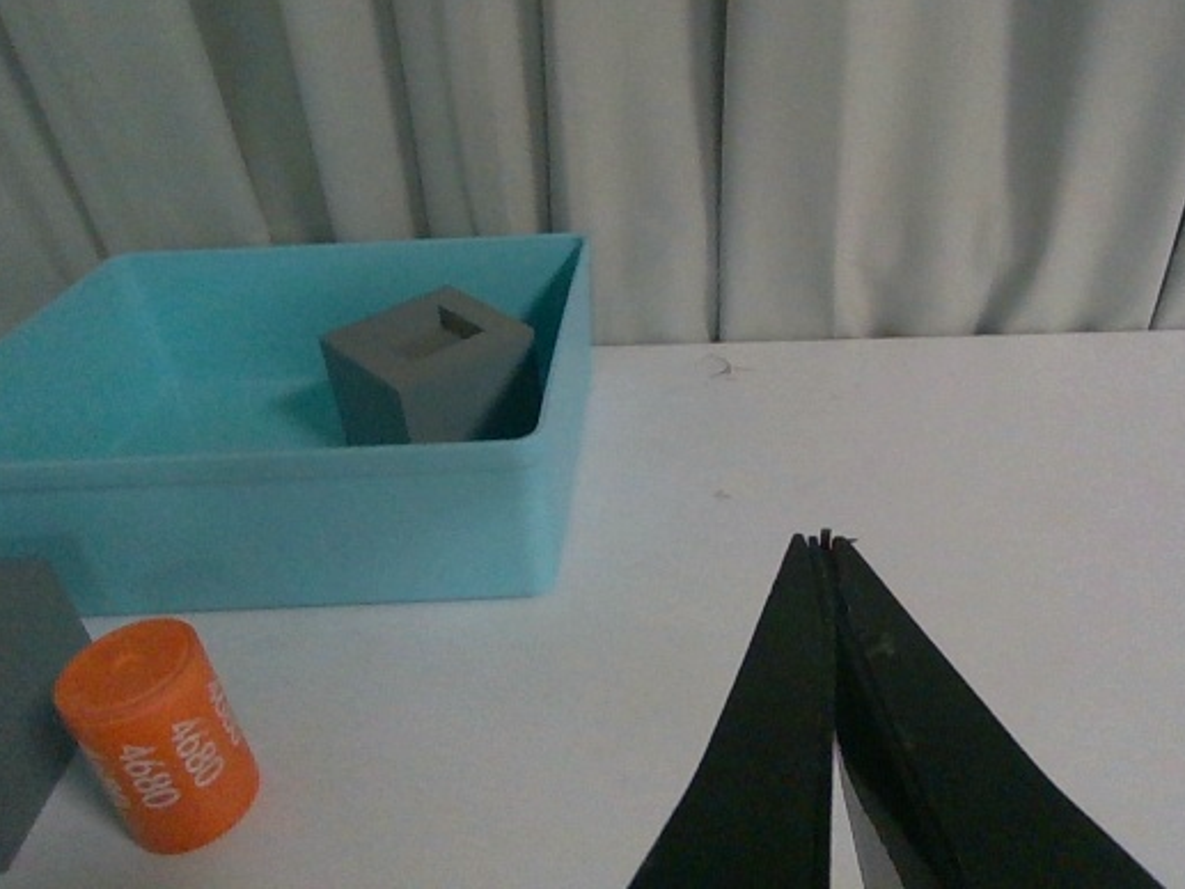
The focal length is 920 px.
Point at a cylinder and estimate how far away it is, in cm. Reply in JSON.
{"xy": [161, 734], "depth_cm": 32.3}
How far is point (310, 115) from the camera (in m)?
0.570
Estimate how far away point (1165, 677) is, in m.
0.412
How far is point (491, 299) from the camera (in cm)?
62.3
